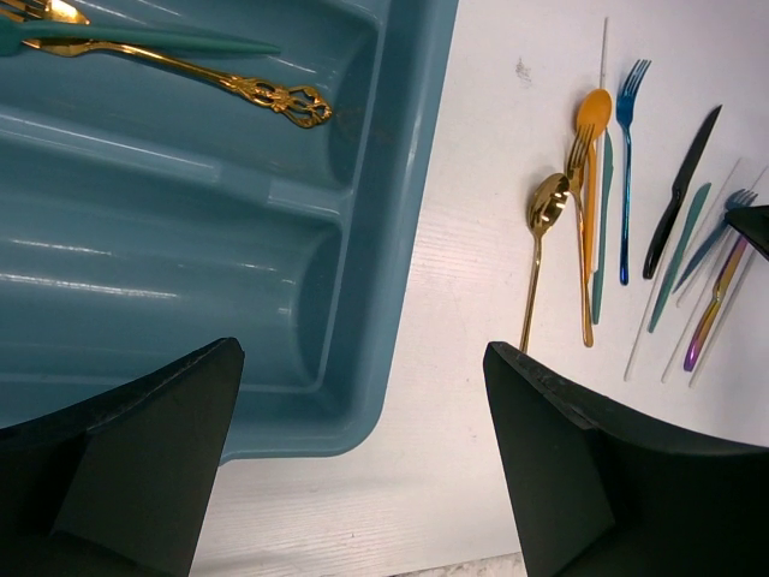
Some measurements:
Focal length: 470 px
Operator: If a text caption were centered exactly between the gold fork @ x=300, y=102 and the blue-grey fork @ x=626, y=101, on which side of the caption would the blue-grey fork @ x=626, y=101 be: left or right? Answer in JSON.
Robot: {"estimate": "right"}
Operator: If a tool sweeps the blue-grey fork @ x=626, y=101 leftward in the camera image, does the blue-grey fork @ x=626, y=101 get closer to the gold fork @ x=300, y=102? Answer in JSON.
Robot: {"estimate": "yes"}
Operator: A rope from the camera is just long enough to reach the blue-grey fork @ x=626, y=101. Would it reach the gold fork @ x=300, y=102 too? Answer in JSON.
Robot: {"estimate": "yes"}
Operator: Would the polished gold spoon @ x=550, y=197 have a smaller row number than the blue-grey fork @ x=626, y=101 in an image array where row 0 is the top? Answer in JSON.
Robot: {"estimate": "no"}
